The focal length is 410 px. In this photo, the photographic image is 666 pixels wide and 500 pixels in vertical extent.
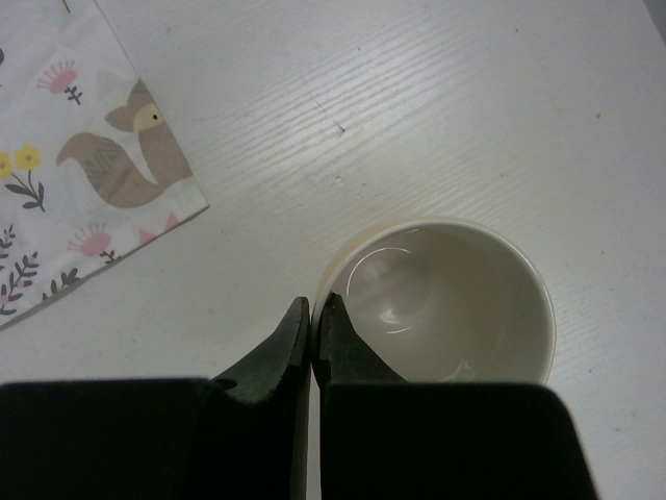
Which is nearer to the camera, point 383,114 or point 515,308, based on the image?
point 515,308

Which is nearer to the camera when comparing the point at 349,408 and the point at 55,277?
the point at 349,408

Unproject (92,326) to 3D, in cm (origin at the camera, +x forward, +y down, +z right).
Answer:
(24.4, 4.4, -14.5)

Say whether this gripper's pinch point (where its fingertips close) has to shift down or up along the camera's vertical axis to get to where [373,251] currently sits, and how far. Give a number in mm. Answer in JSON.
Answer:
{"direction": "up", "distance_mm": 20}

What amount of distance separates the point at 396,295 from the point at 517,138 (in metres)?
0.114

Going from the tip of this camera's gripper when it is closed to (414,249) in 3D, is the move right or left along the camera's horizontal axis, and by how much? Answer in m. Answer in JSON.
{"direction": "right", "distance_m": 0.044}

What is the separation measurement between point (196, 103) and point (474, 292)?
0.181 m

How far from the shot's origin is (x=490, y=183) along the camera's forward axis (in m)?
0.233

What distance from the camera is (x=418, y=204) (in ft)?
0.770

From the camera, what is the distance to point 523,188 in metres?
0.232

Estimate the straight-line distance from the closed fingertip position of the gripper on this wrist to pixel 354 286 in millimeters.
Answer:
65

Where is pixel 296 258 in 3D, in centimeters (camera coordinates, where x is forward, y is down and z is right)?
(23.8, 0.3, -2.3)

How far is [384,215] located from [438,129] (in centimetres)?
5.7

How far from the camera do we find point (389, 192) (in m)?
0.235

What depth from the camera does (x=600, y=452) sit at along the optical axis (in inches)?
9.49

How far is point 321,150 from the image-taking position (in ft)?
0.767

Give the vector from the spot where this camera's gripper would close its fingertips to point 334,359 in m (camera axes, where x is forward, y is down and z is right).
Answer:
(-0.062, 0.003, 0.005)

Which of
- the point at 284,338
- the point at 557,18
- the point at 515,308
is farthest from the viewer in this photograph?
the point at 557,18

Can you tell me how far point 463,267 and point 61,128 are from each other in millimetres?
232

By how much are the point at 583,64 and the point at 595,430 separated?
0.212 meters

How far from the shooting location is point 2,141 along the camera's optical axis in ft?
0.763

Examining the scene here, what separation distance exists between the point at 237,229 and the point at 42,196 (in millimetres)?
114

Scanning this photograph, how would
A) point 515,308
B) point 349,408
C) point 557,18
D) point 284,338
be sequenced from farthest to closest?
1. point 557,18
2. point 515,308
3. point 284,338
4. point 349,408

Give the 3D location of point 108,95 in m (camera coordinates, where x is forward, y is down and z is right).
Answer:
(0.231, -0.089, -0.128)

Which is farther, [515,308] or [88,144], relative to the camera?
[88,144]

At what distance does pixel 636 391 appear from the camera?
0.782 ft

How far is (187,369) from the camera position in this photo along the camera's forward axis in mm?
245
